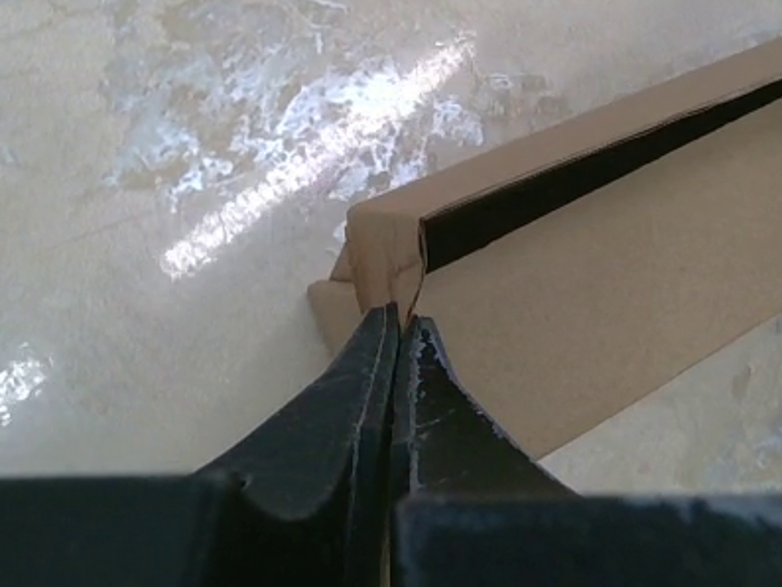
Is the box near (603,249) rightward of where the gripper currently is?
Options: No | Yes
Yes
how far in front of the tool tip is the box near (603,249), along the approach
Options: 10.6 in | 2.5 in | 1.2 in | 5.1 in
1.2 in
